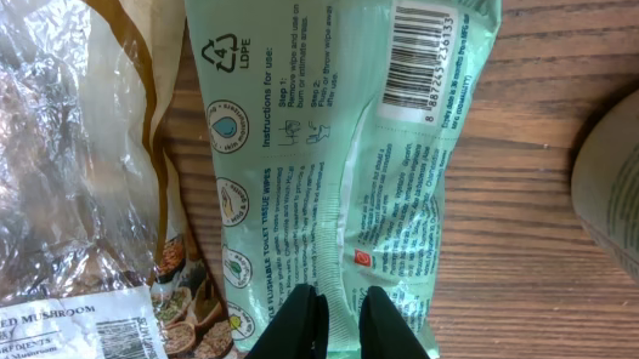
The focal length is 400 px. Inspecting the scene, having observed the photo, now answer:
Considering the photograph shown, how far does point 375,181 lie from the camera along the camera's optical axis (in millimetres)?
110

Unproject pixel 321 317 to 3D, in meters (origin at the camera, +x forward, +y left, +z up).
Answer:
(0.093, -0.001, -0.032)

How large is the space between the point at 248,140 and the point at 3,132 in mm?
69

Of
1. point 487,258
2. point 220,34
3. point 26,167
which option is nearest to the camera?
point 220,34

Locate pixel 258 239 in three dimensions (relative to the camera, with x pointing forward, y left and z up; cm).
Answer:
(10.7, 1.6, -1.6)

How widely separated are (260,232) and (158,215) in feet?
0.123

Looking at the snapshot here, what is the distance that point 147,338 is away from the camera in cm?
13.6

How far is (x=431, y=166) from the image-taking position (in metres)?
0.109

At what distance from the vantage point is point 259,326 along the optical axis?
11.4cm

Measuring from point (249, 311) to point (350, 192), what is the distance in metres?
0.044

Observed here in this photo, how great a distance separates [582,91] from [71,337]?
0.586ft

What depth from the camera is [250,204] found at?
0.339ft

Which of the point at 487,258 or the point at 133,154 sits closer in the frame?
the point at 133,154

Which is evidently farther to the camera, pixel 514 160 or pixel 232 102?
pixel 514 160

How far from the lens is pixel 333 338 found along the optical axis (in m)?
0.127

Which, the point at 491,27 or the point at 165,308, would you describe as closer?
the point at 491,27

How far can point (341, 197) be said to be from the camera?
0.112 meters

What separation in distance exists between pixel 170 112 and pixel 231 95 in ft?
0.137

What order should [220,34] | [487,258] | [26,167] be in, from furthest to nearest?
[487,258] > [26,167] > [220,34]

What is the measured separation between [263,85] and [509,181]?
0.092 metres

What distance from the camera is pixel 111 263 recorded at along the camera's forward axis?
12.6cm

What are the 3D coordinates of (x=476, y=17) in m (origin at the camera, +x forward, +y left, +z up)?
(0.094, -0.039, 0.040)

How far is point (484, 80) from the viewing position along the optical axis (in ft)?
0.389
